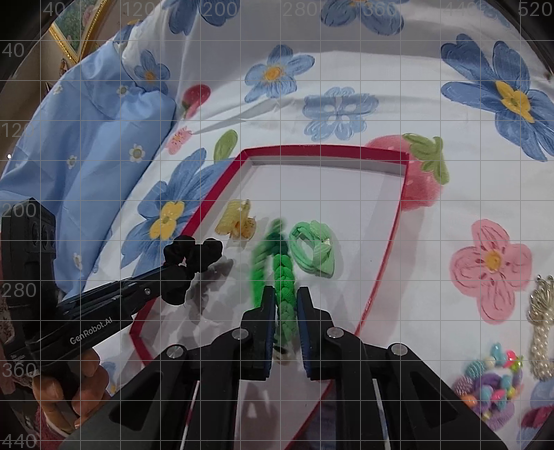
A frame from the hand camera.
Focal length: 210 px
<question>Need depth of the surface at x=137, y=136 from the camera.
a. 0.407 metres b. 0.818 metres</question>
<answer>a</answer>
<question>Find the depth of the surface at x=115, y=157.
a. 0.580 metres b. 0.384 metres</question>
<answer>b</answer>
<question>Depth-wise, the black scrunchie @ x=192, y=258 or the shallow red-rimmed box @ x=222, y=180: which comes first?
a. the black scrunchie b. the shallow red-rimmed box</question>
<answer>a</answer>
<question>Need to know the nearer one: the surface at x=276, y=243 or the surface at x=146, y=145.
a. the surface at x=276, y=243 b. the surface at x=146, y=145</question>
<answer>a</answer>
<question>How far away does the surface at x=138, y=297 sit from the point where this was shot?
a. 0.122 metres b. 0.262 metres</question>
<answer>a</answer>
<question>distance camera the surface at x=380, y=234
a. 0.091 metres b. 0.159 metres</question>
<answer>b</answer>
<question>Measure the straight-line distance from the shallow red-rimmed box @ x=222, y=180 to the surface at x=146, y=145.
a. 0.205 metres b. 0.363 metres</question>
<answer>b</answer>
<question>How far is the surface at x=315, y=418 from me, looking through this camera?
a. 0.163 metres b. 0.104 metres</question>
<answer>b</answer>
